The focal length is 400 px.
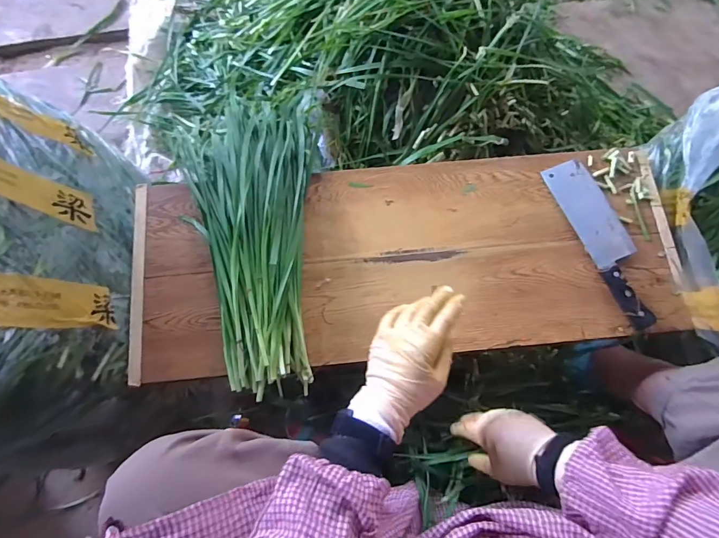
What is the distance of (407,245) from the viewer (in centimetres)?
61.1

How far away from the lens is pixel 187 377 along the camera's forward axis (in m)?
0.558

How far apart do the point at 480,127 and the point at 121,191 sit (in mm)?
633

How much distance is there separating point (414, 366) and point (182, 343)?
0.342 meters

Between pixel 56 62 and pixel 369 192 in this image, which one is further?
pixel 56 62

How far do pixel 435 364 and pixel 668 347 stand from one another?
49.6 cm

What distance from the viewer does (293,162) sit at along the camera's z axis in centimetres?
62.3

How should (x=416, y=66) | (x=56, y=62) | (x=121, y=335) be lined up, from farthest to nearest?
(x=56, y=62) → (x=416, y=66) → (x=121, y=335)

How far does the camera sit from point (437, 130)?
71.3cm

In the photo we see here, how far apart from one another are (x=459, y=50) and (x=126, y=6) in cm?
88.2

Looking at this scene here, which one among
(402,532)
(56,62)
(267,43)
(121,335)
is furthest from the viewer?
(56,62)

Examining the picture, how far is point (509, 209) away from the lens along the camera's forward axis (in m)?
0.623

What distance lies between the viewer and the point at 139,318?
1.906 feet

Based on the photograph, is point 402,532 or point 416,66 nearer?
point 402,532

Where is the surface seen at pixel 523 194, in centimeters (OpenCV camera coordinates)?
(26.1, -11.8, 63.3)

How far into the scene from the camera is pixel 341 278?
59.3 cm

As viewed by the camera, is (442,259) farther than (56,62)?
No

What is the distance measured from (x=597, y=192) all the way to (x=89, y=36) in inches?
47.59

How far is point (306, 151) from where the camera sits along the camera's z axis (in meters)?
0.633

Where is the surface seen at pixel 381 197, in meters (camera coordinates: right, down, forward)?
(0.035, -0.113, 0.624)

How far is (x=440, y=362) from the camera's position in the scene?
0.446 meters

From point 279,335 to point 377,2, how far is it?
0.585 m

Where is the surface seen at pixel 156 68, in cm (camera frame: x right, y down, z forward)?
(-48.6, -48.2, 95.6)
